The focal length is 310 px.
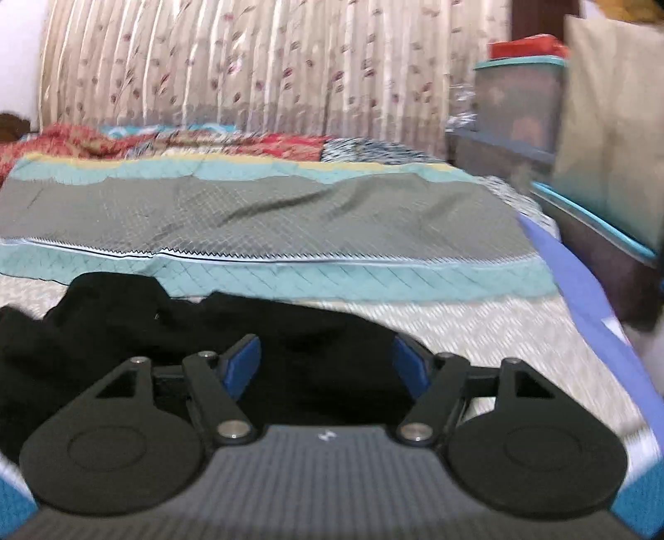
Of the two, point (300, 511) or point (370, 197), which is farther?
point (370, 197)

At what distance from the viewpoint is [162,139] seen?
32.36 inches

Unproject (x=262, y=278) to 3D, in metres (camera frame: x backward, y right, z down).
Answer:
(-0.402, -0.089, 0.014)

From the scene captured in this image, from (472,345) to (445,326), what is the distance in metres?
0.040

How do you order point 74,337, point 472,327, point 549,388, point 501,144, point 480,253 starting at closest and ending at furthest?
1. point 549,388
2. point 74,337
3. point 472,327
4. point 480,253
5. point 501,144

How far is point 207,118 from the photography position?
1043mm

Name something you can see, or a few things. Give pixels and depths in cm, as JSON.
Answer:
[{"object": "pleated curtain", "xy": [249, 70], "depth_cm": 97.6}]

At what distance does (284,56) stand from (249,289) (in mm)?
1011

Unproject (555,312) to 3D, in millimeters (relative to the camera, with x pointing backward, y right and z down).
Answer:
(-343, 312, 63)

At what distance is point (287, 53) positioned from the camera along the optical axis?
95.9cm

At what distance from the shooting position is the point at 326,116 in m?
1.100

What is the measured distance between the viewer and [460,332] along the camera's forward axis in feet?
1.033

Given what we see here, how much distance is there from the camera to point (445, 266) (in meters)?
0.445

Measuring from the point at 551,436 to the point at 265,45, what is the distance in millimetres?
1274

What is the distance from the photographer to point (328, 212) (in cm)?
50.1

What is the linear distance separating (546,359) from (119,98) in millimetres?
1496

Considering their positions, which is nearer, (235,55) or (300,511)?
(300,511)

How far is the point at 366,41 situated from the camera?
3.130 feet
